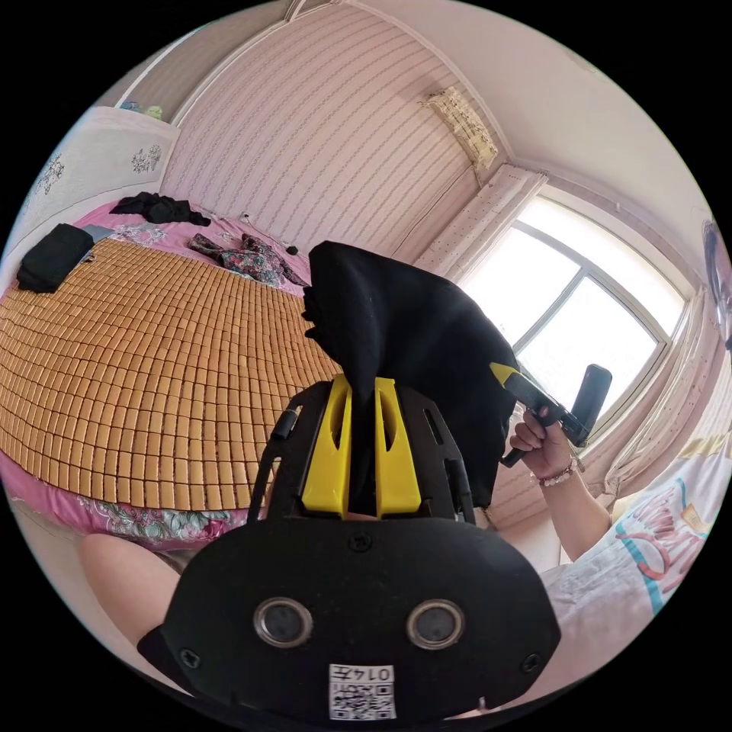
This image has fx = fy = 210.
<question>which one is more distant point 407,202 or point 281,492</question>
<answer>point 407,202</answer>
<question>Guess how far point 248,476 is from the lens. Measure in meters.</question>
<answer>0.298 metres</answer>
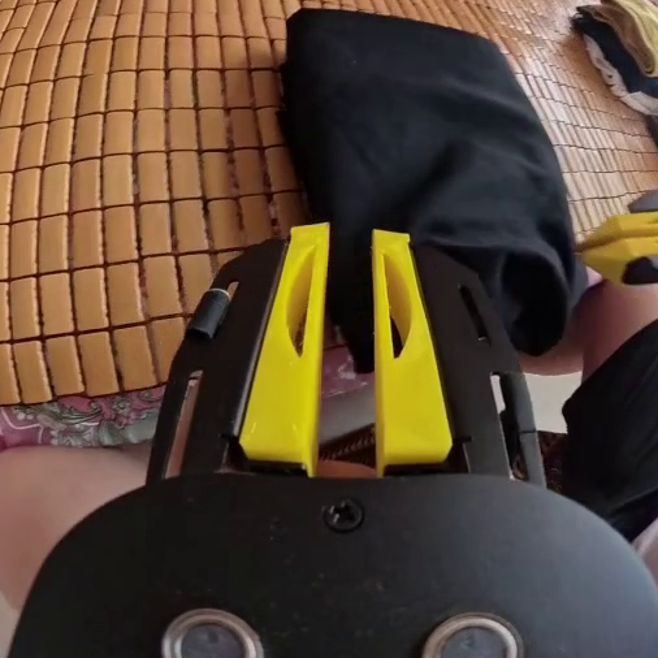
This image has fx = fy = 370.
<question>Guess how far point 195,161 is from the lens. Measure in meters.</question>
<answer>0.236 metres</answer>
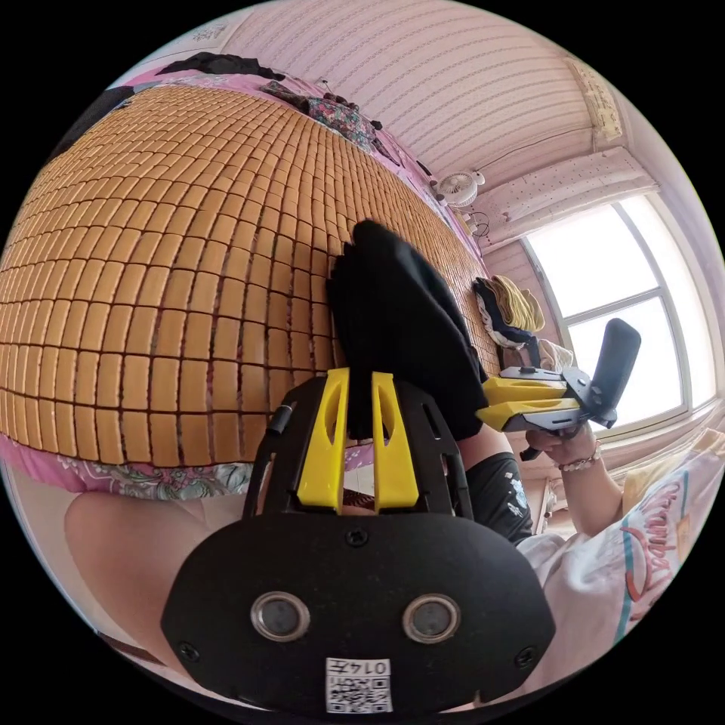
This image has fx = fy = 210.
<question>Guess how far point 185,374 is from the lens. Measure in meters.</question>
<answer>0.123 metres</answer>
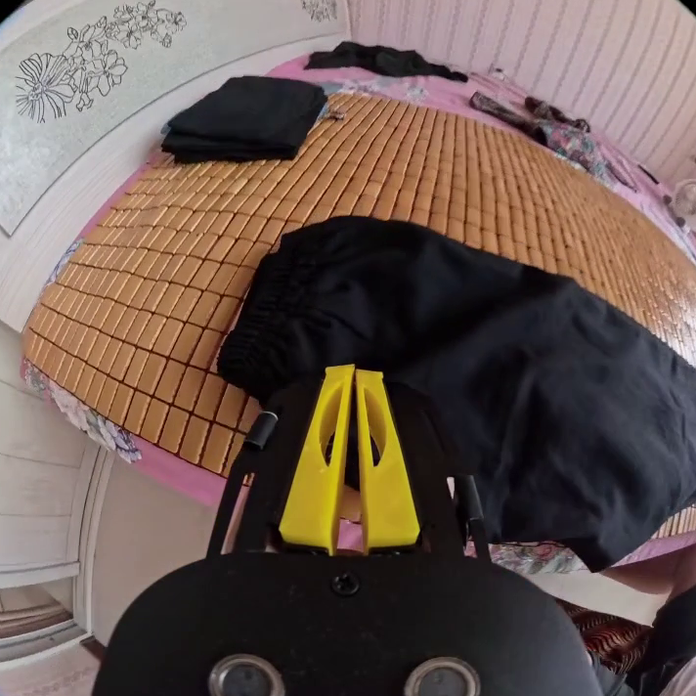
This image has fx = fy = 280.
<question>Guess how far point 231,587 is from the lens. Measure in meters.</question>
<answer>0.040 metres</answer>
